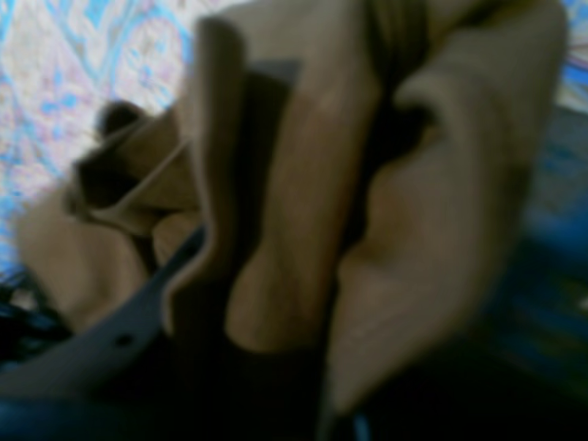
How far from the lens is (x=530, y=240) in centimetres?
14.3

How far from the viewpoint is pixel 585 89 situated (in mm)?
133

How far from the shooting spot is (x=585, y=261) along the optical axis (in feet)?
0.44

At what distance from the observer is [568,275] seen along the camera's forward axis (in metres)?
0.14

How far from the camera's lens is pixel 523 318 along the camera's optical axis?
0.14 meters

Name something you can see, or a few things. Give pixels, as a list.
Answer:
- t-shirt (419, 232)

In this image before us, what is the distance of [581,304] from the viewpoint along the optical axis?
135 mm

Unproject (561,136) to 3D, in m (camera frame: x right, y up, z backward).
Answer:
(0.104, 0.033, -0.137)

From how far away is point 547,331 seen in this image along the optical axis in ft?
0.46

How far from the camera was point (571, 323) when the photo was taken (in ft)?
0.45
